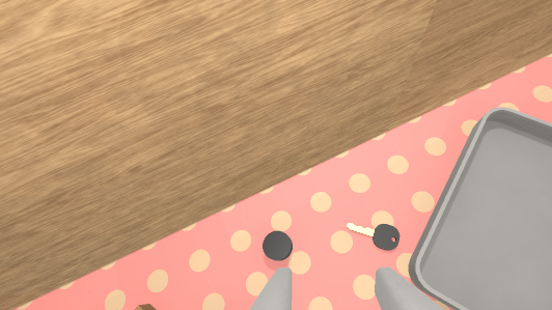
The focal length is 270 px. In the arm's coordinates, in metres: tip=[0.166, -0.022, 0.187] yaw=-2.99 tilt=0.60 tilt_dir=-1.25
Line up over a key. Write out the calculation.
Key: pixel (380, 235)
Spot straight below the gripper: (332, 280)
Error right in the image ≈ 0.044 m
Error up in the image ≈ 0.037 m
Image right, in the arm's axes = (cos(yaw), sin(yaw)) = (cos(-2.99), sin(-2.99)) = (-0.989, -0.151)
Image up, in the arm's axes = (-sin(yaw), cos(yaw)) = (0.151, -0.989)
Move = error right × image right + error up × image up = 0.044 × (-0.989, -0.151) + 0.037 × (0.151, -0.989) = (-0.038, -0.043) m
Target = tip + move = (0.166, -0.022) + (-0.038, -0.043) = (0.128, -0.065) m
Distance to move = √((-0.038)² + (-0.043)²) = 0.057 m
Already lined up (within 0.02 m)? 0.057 ≥ 0.02, so no
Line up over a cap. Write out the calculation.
Cap: pixel (277, 246)
Spot straight below the gripper: (332, 280)
Error right in the image ≈ -0.047 m
Error up in the image ≈ 0.029 m
Image right, in the arm's axes = (cos(yaw), sin(yaw)) = (cos(-2.99), sin(-2.99)) = (-0.989, -0.151)
Image up, in the arm's axes = (-sin(yaw), cos(yaw)) = (0.151, -0.989)
Move = error right × image right + error up × image up = -0.047 × (-0.989, -0.151) + 0.029 × (0.151, -0.989) = (0.051, -0.022) m
Target = tip + move = (0.166, -0.022) + (0.051, -0.022) = (0.217, -0.044) m
Distance to move = √(0.051² + (-0.022)²) = 0.056 m
Already lined up (within 0.02 m)? 0.056 ≥ 0.02, so no
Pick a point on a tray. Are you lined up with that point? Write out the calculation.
Tray: pixel (530, 235)
Spot straight below the gripper: (332, 280)
Error right in the image ≈ 0.167 m
Error up in the image ≈ 0.034 m
Image right, in the arm's axes = (cos(yaw), sin(yaw)) = (cos(-2.99), sin(-2.99)) = (-0.989, -0.151)
Image up, in the arm's axes = (-sin(yaw), cos(yaw)) = (0.151, -0.989)
Move = error right × image right + error up × image up = 0.167 × (-0.989, -0.151) + 0.034 × (0.151, -0.989) = (-0.160, -0.059) m
Target = tip + move = (0.166, -0.022) + (-0.160, -0.059) = (0.006, -0.081) m
Distance to move = √((-0.160)² + (-0.059)²) = 0.171 m
Lined up (within 0.02 m)? 0.171 ≥ 0.02, so no
